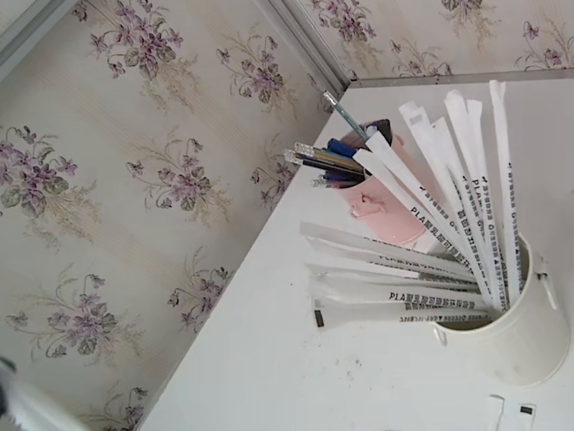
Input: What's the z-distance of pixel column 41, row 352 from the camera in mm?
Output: The camera sees pixel column 41, row 352 at a depth of 705mm.
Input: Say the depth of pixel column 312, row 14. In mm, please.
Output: Pixel column 312, row 14 has a depth from the camera of 808mm.
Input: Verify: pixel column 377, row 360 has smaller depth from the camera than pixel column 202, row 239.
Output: Yep
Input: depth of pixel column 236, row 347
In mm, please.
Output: Pixel column 236, row 347 has a depth from the camera of 663mm.
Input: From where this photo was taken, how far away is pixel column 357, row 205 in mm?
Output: Judging by eye, pixel column 357, row 205 is 516mm from the camera.
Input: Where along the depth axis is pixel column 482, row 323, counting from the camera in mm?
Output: Judging by eye, pixel column 482, row 323 is 376mm from the camera.
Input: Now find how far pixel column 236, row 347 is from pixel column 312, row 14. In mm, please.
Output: Pixel column 312, row 14 and pixel column 236, row 347 sit about 525mm from each other.
